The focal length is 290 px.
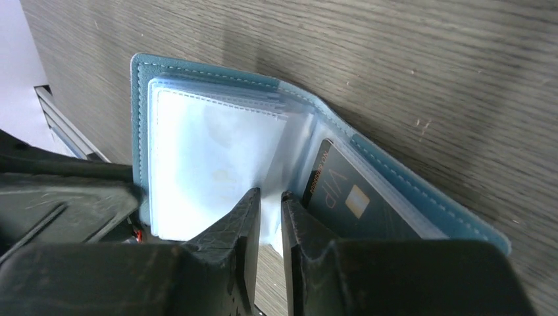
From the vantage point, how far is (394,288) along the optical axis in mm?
31

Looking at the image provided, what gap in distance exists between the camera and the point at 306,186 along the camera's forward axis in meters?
0.14

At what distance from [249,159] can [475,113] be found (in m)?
0.09

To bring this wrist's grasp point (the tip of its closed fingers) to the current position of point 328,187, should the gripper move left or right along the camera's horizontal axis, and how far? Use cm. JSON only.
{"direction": "right", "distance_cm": 2.6}

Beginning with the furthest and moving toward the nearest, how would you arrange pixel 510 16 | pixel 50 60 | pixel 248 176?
pixel 50 60, pixel 248 176, pixel 510 16

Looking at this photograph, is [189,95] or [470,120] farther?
[189,95]

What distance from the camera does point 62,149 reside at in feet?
1.69

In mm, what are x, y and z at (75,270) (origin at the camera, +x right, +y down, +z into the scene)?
(-23, 12, 32)

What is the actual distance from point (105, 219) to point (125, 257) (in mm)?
128

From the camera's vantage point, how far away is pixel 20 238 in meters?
0.14

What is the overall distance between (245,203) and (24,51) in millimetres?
512

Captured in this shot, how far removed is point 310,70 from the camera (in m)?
0.12

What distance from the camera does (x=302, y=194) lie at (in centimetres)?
13.9

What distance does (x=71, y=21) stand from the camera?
0.27 meters

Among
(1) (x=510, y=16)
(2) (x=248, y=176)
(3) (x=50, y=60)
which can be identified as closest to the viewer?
(1) (x=510, y=16)

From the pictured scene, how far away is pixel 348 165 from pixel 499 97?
5.3 cm

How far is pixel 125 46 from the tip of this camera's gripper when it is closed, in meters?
0.17

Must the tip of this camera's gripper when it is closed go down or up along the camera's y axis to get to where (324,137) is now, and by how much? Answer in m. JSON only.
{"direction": "up", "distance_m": 0.028}

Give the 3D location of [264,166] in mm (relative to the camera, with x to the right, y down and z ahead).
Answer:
(-5, 2, 133)

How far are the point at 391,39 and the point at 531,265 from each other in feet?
0.28

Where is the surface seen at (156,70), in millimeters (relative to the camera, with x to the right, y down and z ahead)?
(-49, -38, 116)

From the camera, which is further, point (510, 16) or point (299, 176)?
point (299, 176)

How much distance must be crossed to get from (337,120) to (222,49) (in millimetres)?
73

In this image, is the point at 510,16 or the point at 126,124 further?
the point at 126,124

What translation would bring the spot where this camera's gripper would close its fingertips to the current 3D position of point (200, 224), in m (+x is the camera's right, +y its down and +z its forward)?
(-0.037, 0.015, 0.003)

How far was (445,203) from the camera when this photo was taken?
0.09m

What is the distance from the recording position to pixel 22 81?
1.464 feet
